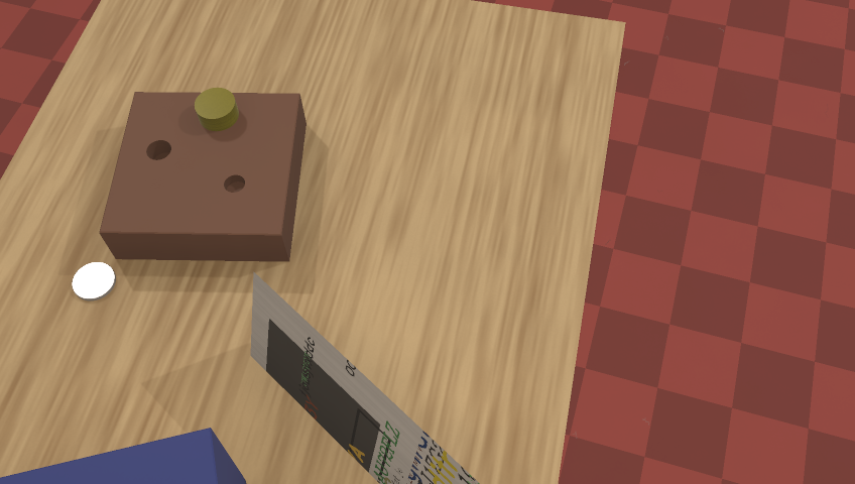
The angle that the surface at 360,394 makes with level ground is 75 degrees.
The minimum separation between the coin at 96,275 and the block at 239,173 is 0.5 centimeters.
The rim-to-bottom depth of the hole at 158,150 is 1.0 centimeters.
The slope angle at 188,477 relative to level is 0 degrees.
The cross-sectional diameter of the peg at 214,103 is 1.9 centimeters.
